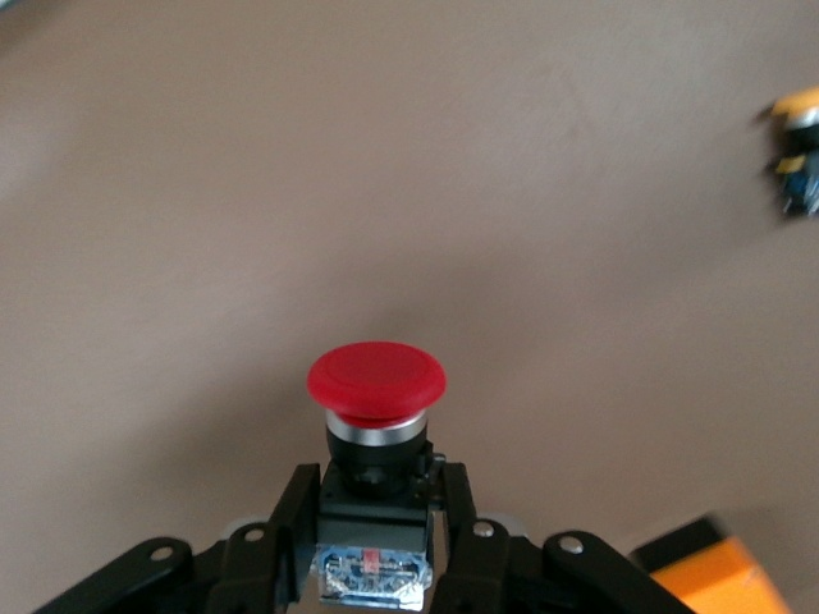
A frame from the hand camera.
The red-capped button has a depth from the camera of 135mm.
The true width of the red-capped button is 38mm.
